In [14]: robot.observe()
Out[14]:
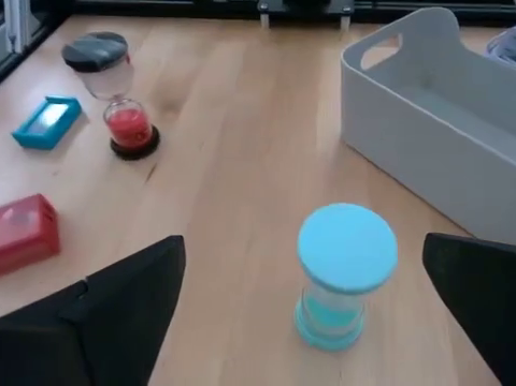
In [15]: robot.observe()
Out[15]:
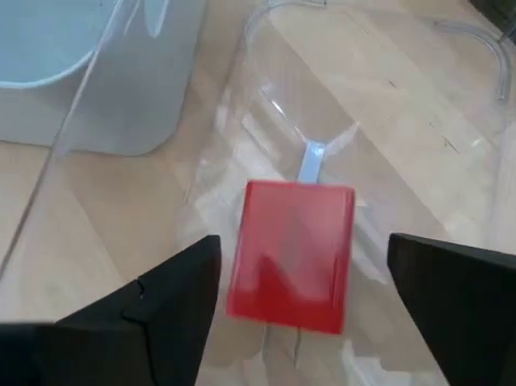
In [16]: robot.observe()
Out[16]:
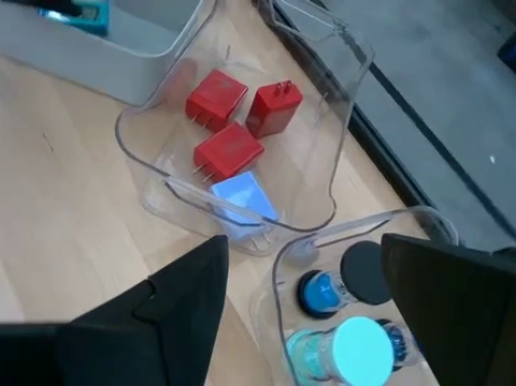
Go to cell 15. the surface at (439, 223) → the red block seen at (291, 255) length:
80 millimetres
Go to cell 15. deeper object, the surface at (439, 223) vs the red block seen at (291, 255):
The surface at (439, 223)
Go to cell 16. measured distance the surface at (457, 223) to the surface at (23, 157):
1665 millimetres
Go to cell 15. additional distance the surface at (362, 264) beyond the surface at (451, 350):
86 millimetres
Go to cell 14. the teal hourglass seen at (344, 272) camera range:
144 millimetres
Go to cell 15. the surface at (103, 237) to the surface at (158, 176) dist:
41 millimetres
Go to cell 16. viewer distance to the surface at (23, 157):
324 millimetres
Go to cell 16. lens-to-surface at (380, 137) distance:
429 millimetres
